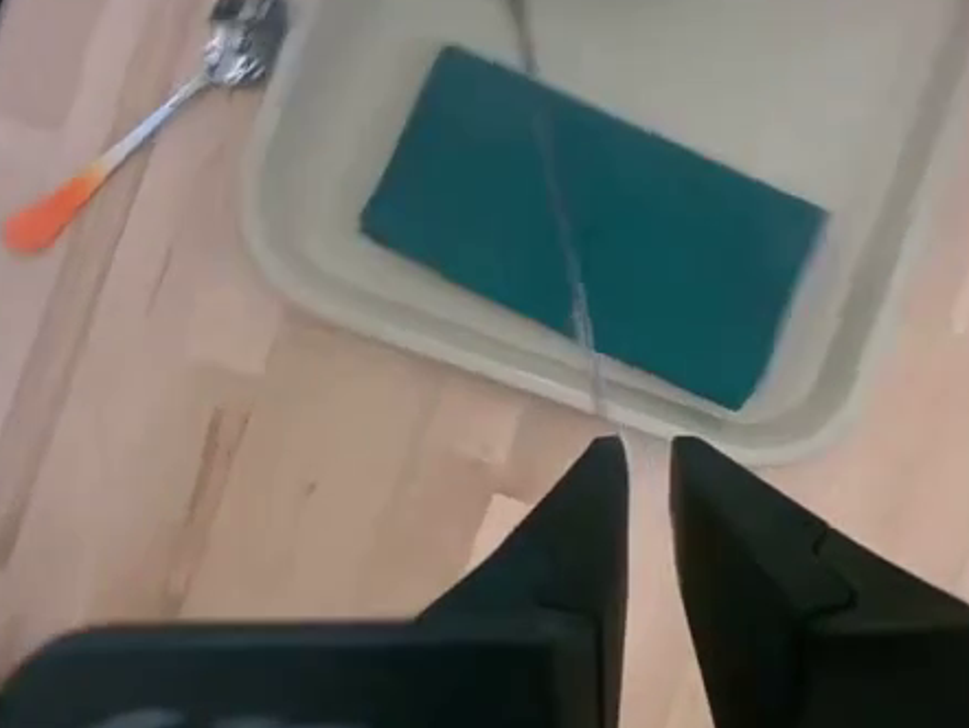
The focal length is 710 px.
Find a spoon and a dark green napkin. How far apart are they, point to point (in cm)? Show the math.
Spoon: pixel (246, 12), depth ~ 36.3 cm
Dark green napkin: pixel (696, 240), depth ~ 39.6 cm
Difference across the image ~ 26.4 cm
Depth difference = 39.6 - 36.3 = 3.3 cm
Total distance = sqrt(difference across the image**2 + depth difference**2) = sqrt(26.4**2 + 3.3**2) = 26.6 cm
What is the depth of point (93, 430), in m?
0.38
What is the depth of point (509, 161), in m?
0.39
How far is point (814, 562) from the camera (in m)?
0.07
